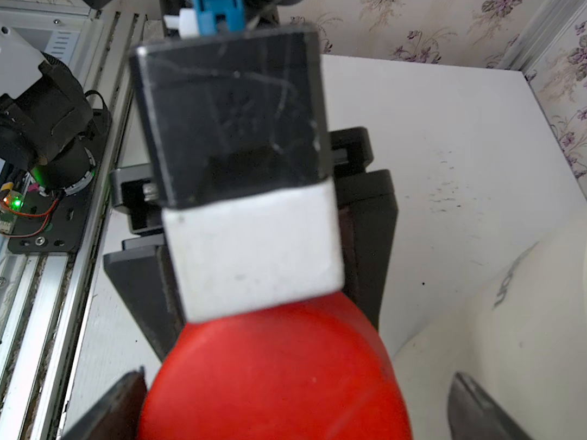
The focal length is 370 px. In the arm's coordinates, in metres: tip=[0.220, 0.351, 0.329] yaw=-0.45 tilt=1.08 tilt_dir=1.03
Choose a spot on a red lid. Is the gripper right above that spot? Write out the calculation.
Red lid: pixel (275, 427)
Where the gripper would land: (297, 395)
Error right in the picture ≈ -0.007 m
Error up in the picture ≈ -0.008 m
Picture right, in the arm's axes = (cos(yaw), sin(yaw)) = (cos(-0.45), sin(-0.45)) = (0.900, -0.435)
Picture up, in the arm's axes = (-sin(yaw), cos(yaw)) = (0.435, 0.900)
Move = error right × picture right + error up × picture up = -0.007 × (0.900, -0.435) + (-0.008) × (0.435, 0.900) = (-0.010, -0.004) m
Goal = tip + move = (0.220, 0.351) + (-0.010, -0.004) = (0.210, 0.347) m
Distance to move = √((-0.010)² + (-0.004)²) = 0.011 m
Lined up (within 0.02 m)? 0.011 < 0.02, so yes
